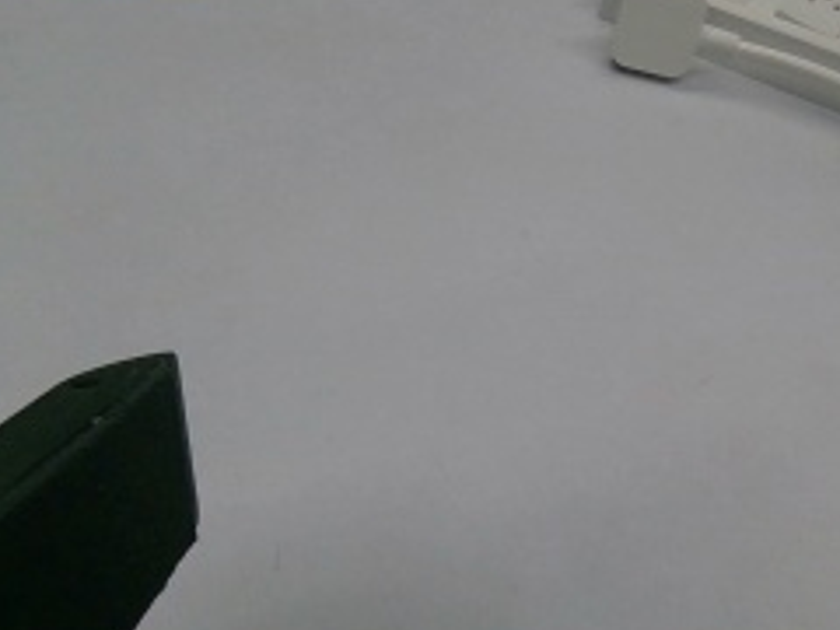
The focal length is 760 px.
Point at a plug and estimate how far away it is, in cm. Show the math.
Location: (659, 12)
Opposite edges: (616, 18), (697, 38)
Size in pixels = √((697 − 616)² + (38 − 18)²) = 83 px
True size ≈ 3.6 cm
Depth = focal length × true size / size in pixels = 760 × 3.6 / 83 = 33.0 cm
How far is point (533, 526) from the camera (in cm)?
18.5
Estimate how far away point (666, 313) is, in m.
0.24
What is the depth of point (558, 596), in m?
0.17
